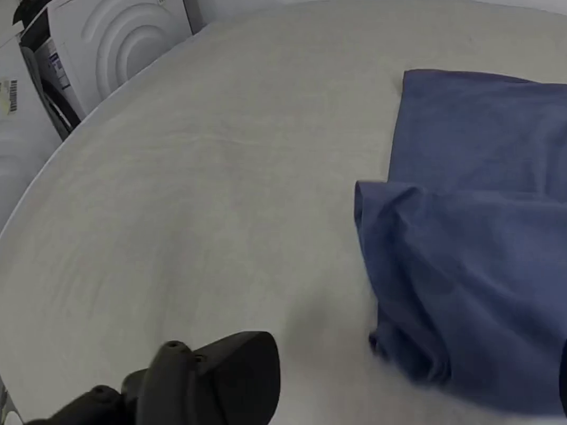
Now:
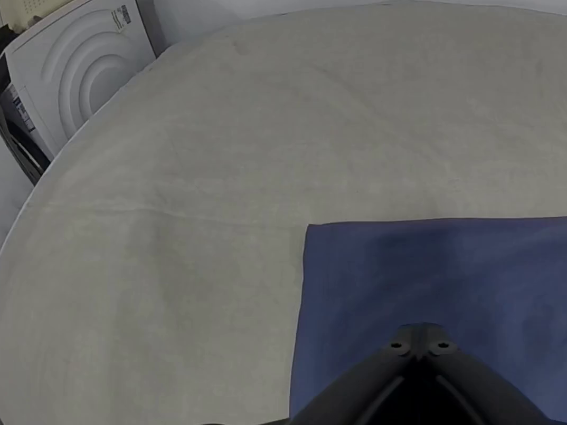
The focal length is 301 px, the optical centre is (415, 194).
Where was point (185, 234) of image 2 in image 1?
[258, 157]
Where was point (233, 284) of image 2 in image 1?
[314, 192]
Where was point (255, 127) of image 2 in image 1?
[321, 81]
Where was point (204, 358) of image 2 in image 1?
[280, 255]
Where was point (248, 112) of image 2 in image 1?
[312, 70]
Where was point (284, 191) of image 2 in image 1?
[359, 125]
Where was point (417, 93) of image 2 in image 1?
[467, 65]
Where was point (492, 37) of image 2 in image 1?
[525, 31]
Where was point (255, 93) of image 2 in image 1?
[315, 57]
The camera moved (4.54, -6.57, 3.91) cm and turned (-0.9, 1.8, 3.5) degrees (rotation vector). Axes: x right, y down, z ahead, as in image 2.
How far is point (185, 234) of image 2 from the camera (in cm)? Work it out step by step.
Match in image 1: (258, 157)
Lens distortion: too large to triangulate
Depth by eye ≈ 21.5 cm
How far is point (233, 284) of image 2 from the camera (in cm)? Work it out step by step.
Match in image 1: (314, 192)
Lens distortion: too large to triangulate
Depth by eye ≈ 18.8 cm
